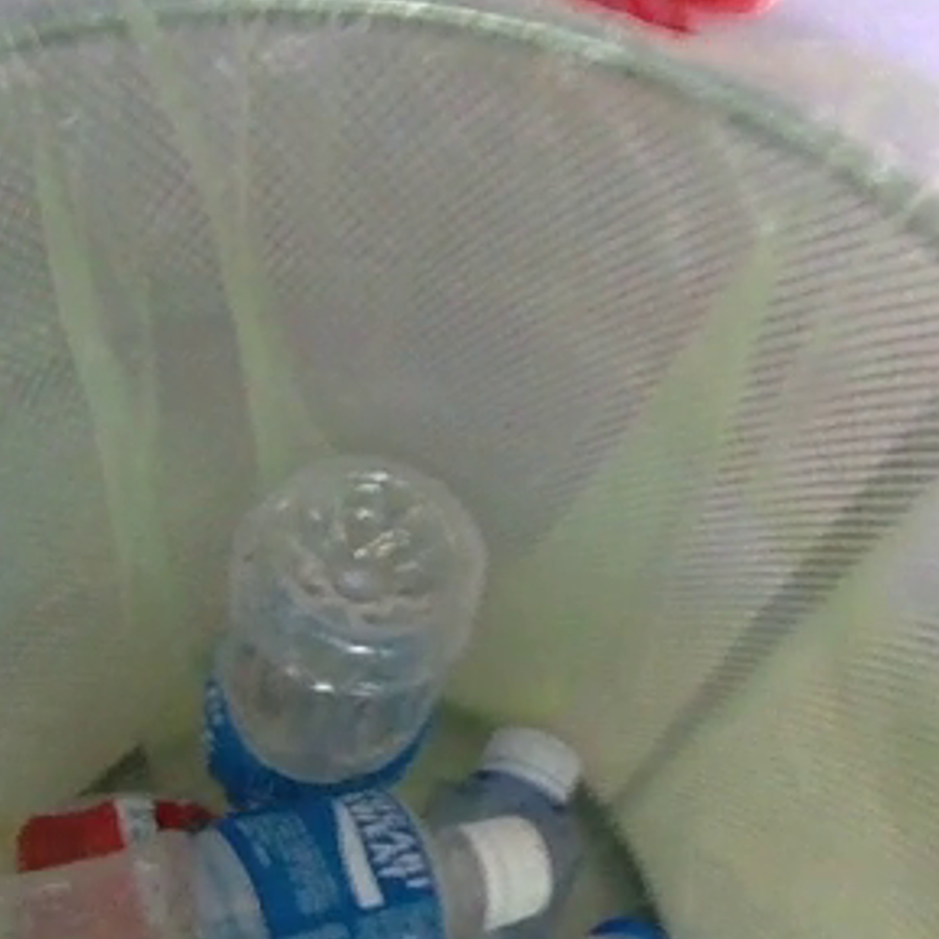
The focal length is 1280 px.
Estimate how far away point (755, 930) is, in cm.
35.4
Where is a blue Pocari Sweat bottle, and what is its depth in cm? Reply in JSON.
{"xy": [359, 560], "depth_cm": 30.9}
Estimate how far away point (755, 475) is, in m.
0.288
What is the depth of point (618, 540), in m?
0.328
